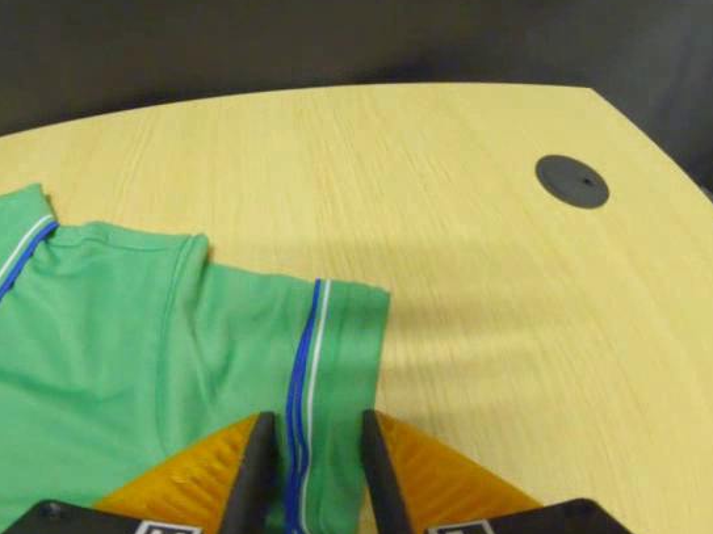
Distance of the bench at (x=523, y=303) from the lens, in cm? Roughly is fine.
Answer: 19
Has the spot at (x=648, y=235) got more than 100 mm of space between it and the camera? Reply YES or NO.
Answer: YES
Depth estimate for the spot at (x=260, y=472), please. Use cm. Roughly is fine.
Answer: 11
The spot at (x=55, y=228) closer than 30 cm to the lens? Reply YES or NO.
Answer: YES
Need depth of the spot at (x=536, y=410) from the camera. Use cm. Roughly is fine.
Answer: 15
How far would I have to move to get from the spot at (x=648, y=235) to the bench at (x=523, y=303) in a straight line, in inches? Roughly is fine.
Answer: 5
